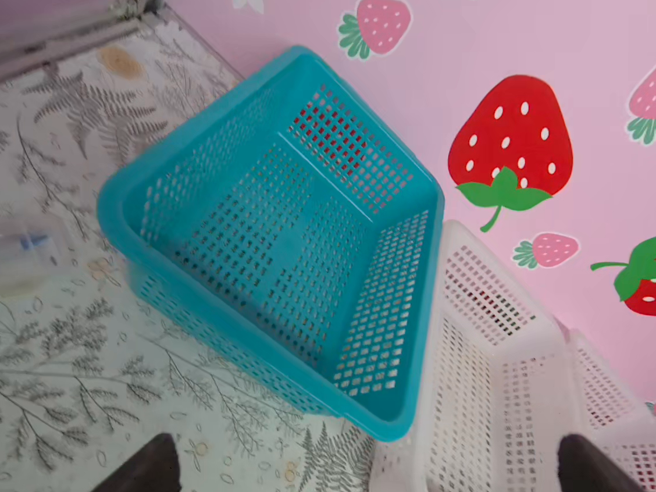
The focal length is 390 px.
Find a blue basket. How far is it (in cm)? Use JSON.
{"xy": [272, 218], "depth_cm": 44.5}
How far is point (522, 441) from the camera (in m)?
0.50
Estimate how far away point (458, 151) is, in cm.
56.6
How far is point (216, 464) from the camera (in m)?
0.29
